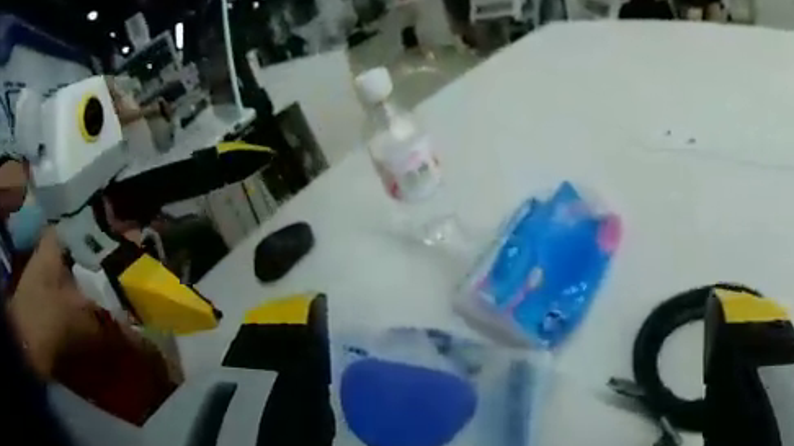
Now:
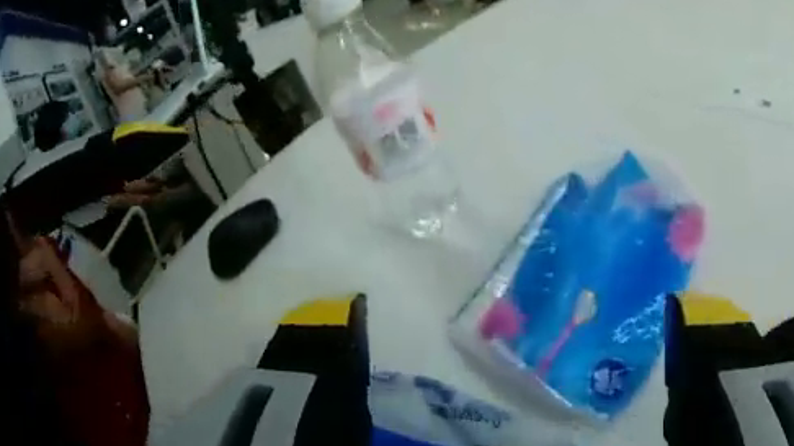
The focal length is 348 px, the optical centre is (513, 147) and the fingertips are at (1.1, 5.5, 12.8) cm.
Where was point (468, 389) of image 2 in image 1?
[461, 334]
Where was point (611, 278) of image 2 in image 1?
[554, 262]
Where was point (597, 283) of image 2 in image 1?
[544, 264]
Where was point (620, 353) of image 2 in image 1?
[559, 308]
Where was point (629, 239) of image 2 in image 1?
[567, 239]
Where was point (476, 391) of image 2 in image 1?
[467, 335]
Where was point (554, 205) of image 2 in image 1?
[521, 219]
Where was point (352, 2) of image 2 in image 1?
[388, 86]
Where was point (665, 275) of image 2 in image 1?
[594, 261]
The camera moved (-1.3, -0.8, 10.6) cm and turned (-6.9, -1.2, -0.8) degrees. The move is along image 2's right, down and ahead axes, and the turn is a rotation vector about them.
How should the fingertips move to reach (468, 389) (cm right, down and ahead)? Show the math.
Same point in image 1: (461, 334)
Lens distortion: too large to triangulate
Depth by eye ≈ 14.2 cm
Right of the camera ≈ -2.3 cm
Down from the camera ≈ 12.2 cm
From the fingertips = (right, down, depth) - fingertips = (-2.3, 12.2, 14.2) - (1.1, 5.5, 12.8) = (-3.4, 6.7, 1.4) cm
Between the fingers? no
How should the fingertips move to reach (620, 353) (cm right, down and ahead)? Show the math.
Same point in image 1: (559, 308)
Lens distortion: too large to triangulate
Depth by eye ≈ 13.7 cm
Right of the camera ≈ 5.0 cm
Down from the camera ≈ 9.7 cm
From the fingertips = (right, down, depth) - fingertips = (5.0, 9.7, 13.7) - (1.1, 5.5, 12.8) = (3.9, 4.2, 0.9) cm
Between the fingers? no
